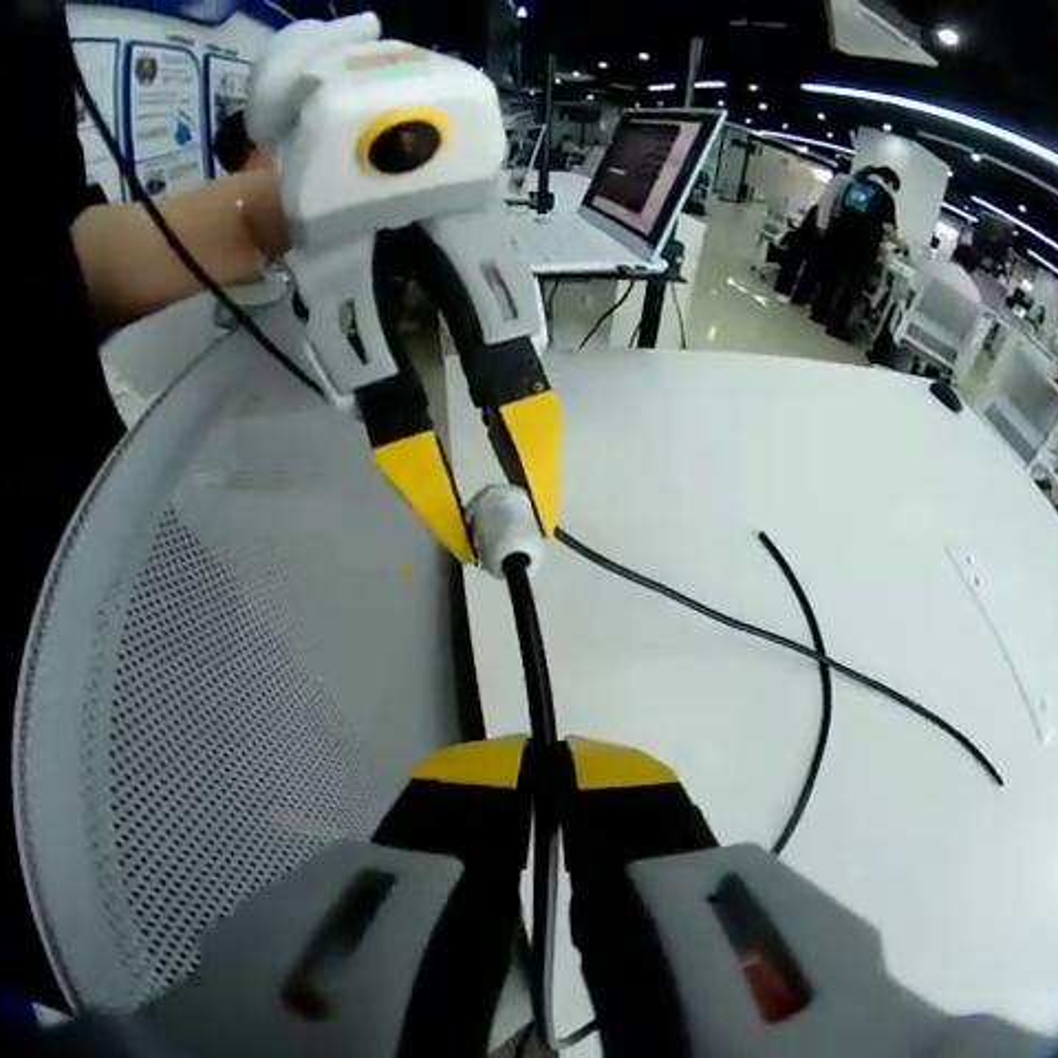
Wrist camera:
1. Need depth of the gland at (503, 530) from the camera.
Roughly 14.0cm.
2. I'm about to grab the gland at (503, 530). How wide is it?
That'd be about 2.1cm.
